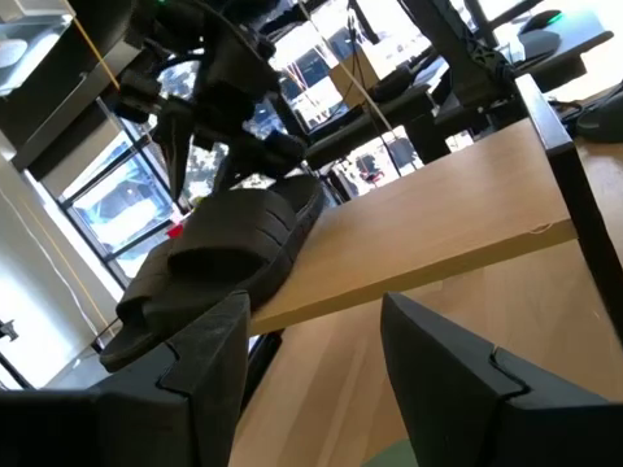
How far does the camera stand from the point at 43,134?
353.8cm

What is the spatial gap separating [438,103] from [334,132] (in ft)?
0.988

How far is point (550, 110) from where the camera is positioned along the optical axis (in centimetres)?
22.5

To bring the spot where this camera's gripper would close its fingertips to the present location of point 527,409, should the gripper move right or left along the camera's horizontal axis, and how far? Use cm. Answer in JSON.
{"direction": "right", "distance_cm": 2.6}

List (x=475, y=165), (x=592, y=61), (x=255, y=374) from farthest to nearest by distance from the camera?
(x=592, y=61) > (x=255, y=374) > (x=475, y=165)

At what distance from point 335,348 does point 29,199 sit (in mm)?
4139

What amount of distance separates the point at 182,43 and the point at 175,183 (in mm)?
145

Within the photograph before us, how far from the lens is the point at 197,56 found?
1.362 ft

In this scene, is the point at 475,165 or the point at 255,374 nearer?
the point at 475,165

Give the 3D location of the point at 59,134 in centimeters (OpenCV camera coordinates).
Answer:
(-222.5, -87.5, 353.1)

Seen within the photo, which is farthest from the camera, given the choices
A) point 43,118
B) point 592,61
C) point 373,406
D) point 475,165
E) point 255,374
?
point 43,118

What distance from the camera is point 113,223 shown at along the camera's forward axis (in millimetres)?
3866

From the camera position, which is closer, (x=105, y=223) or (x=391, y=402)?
(x=391, y=402)

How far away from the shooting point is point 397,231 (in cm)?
29.4

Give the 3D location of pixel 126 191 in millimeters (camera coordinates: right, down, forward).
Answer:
(-1682, -382, 3696)

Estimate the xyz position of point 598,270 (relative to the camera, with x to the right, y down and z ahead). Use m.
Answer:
(0.125, 0.016, 0.191)

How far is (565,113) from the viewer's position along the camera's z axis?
0.675m

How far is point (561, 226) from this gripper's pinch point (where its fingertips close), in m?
0.136

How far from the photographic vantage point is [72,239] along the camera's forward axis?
3.848 m

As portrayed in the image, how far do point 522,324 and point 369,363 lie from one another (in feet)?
0.491

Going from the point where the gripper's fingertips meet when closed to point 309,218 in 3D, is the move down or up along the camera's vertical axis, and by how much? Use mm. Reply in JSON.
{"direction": "up", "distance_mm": 34}

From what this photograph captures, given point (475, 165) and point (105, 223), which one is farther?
point (105, 223)

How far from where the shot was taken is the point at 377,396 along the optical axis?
0.390 metres

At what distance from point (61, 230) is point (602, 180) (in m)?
4.265

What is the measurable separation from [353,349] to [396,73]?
954 millimetres

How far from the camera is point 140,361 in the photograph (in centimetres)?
6.6

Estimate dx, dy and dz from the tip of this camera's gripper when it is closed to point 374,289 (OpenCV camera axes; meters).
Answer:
(0.035, 0.013, 0.140)
